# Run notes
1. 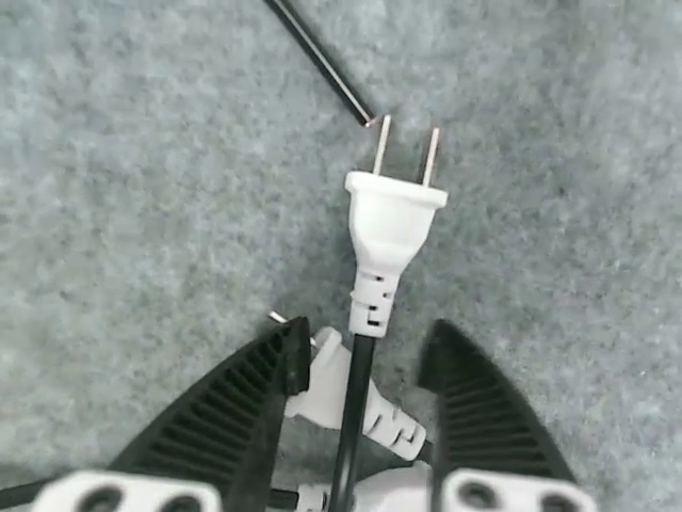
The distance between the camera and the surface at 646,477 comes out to 15 cm.
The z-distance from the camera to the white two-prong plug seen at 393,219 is 10 cm.
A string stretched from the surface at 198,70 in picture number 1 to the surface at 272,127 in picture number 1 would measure 2 cm.
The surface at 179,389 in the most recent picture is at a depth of 12 cm.
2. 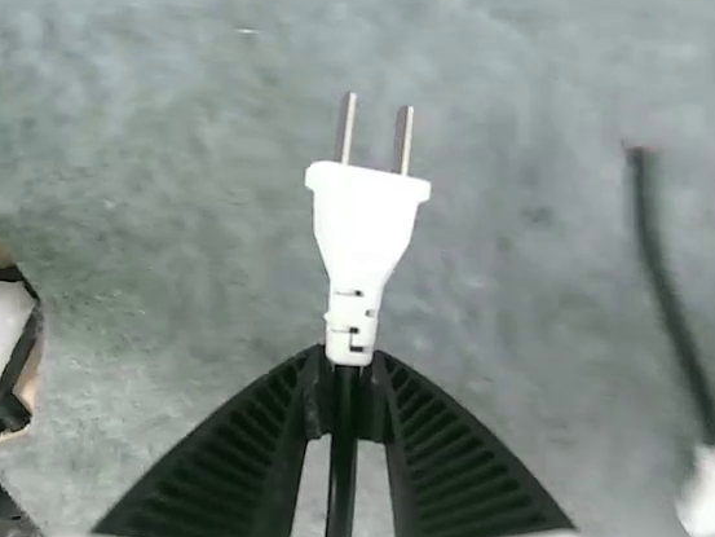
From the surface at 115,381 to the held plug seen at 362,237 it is 15 cm.
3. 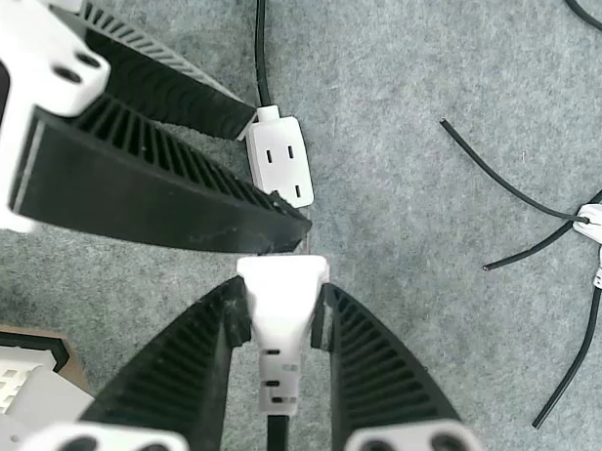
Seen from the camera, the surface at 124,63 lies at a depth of 13 cm.
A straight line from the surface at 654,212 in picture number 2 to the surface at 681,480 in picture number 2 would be 11 cm long.
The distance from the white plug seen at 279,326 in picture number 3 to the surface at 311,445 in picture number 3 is 22 cm.
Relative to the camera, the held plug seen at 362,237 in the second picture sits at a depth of 12 cm.
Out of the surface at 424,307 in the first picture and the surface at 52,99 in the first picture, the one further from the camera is the surface at 424,307 in the first picture.
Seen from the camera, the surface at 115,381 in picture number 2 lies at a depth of 23 cm.
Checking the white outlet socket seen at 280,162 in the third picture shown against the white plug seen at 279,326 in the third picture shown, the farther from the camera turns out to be the white outlet socket.
